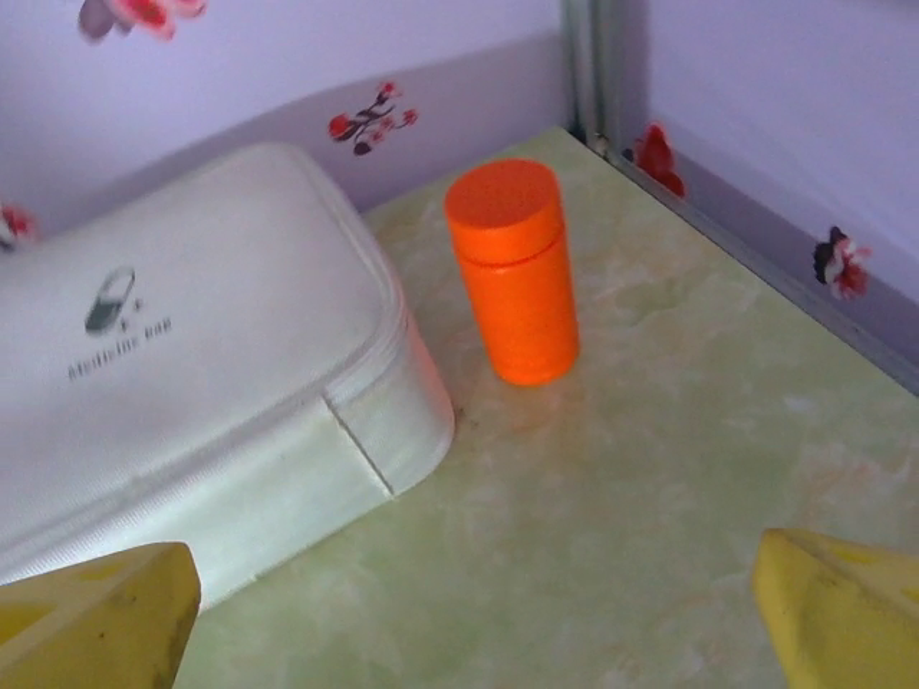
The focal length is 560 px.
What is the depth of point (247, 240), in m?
0.29
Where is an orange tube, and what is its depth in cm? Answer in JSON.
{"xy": [517, 273], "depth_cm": 24.4}
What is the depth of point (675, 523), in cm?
24.4
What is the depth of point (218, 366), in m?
0.24
